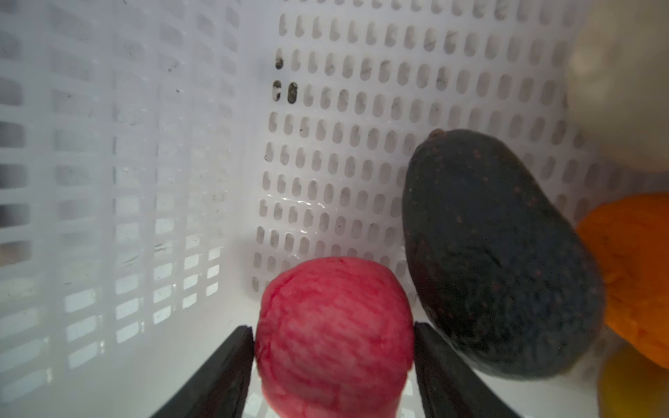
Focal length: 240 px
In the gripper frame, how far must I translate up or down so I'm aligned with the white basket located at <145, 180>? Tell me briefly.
I'd say 52 mm up.
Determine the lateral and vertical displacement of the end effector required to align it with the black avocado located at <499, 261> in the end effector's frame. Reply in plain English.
Needs 54 mm to the right and 39 mm up to point at the black avocado located at <499, 261>.
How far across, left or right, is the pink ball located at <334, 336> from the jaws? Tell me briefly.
Estimate: 2 mm to the right.
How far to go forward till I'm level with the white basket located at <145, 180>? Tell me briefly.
Approximately 28 mm.
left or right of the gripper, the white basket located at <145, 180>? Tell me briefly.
I'd say left.
